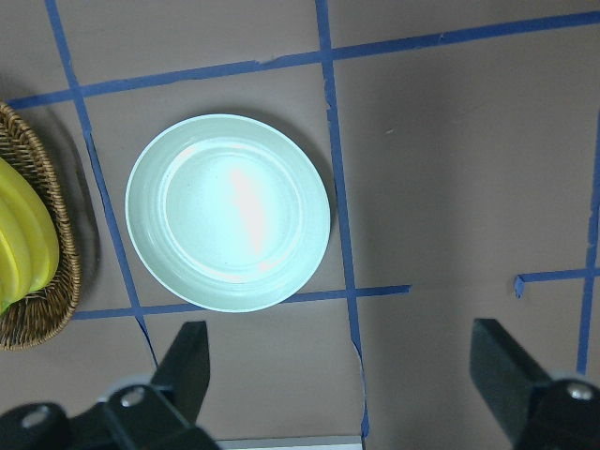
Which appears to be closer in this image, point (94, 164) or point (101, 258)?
point (94, 164)

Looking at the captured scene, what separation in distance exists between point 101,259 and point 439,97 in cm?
37.8

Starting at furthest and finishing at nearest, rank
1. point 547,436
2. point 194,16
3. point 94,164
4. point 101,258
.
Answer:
point 101,258 > point 94,164 > point 194,16 > point 547,436

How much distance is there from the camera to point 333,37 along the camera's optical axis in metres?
0.382

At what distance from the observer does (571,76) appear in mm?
378

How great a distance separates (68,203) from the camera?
1.476ft

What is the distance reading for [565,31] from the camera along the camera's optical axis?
14.45 inches

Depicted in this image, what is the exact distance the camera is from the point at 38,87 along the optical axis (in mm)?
413

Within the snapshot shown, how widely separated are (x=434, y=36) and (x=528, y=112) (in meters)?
0.109

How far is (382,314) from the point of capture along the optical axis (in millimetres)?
467

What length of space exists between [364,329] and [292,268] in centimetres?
10.9

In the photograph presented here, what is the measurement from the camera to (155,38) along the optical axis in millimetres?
392

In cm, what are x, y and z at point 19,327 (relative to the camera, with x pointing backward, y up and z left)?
(-47.4, -11.3, 31.3)

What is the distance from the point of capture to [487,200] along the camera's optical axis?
41.9 cm

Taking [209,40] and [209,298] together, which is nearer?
[209,40]

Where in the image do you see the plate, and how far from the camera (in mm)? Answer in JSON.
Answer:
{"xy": [228, 214], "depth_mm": 433}

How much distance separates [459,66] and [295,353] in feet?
1.106

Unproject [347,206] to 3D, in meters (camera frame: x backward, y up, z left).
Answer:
(-0.431, 0.017, -0.039)
